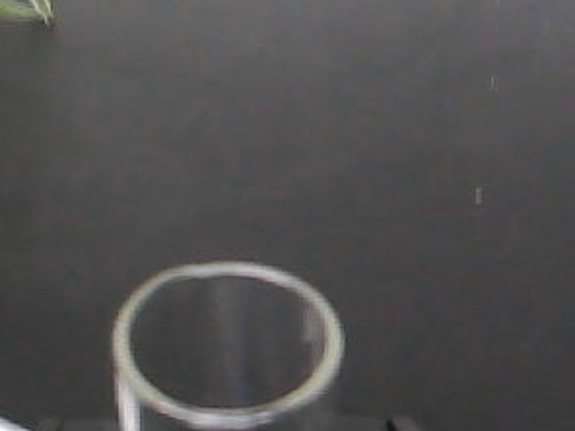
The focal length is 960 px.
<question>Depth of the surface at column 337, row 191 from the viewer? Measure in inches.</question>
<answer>About 18.0 in.</answer>
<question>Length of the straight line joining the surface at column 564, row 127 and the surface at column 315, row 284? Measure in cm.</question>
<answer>About 17.3 cm.</answer>
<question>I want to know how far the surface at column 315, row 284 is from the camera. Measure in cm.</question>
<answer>About 40.3 cm.</answer>
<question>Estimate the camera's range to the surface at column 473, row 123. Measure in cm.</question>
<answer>About 50.2 cm.</answer>
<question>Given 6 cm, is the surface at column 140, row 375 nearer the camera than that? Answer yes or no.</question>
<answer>No.</answer>
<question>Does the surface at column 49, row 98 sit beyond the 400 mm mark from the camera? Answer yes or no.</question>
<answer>Yes.</answer>
